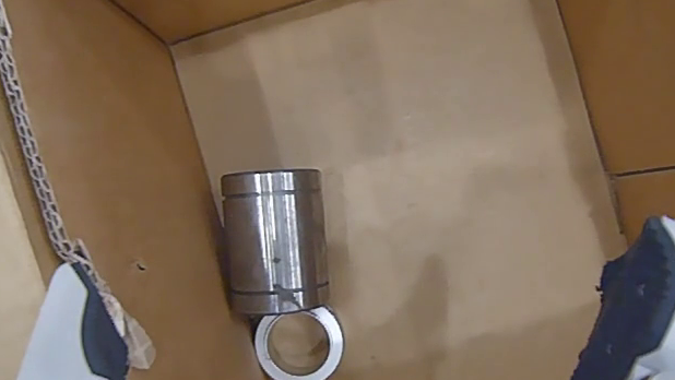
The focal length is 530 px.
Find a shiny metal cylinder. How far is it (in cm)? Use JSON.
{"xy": [274, 218], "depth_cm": 25.2}
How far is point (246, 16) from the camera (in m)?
0.287
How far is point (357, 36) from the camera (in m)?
0.292
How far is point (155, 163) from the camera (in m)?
0.232
